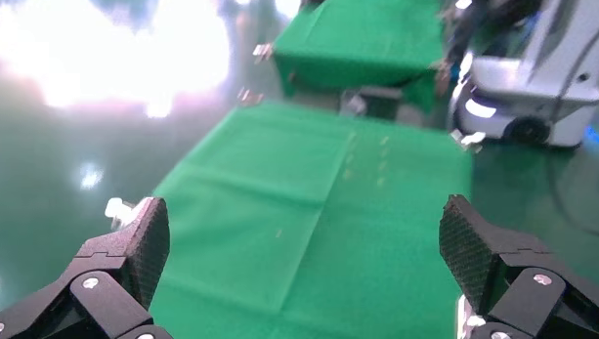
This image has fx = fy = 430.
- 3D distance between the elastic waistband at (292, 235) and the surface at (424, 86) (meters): Not in this picture
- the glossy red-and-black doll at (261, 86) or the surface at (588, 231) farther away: Not in this picture
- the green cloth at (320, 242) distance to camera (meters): 0.7
